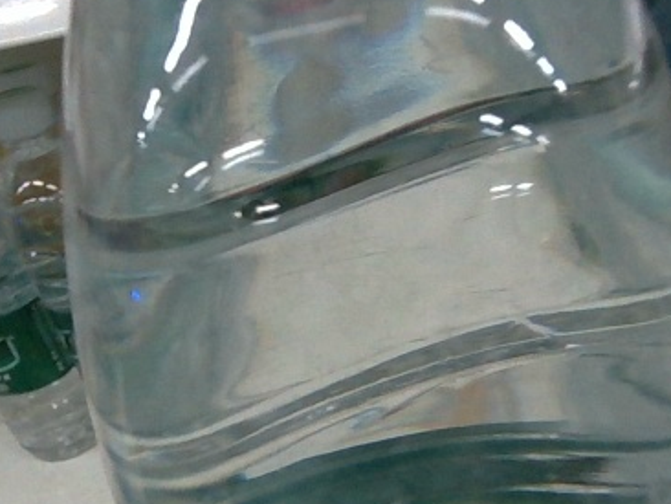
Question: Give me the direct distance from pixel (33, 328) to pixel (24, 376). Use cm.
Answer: The actual distance between pixel (33, 328) and pixel (24, 376) is close to 3.1 cm.

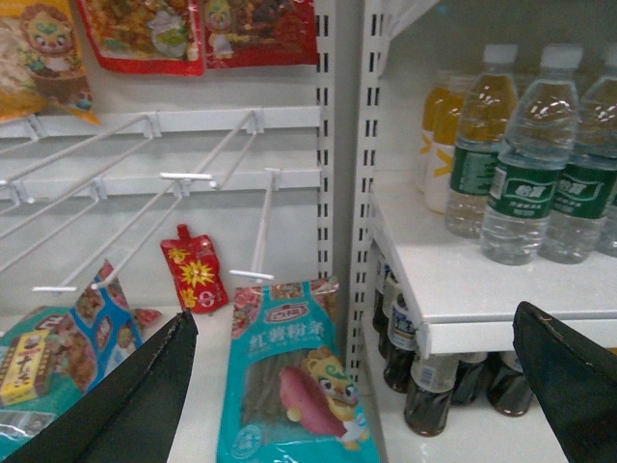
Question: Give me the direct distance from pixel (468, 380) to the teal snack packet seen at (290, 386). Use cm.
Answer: The actual distance between pixel (468, 380) and the teal snack packet seen at (290, 386) is close to 26.8 cm.

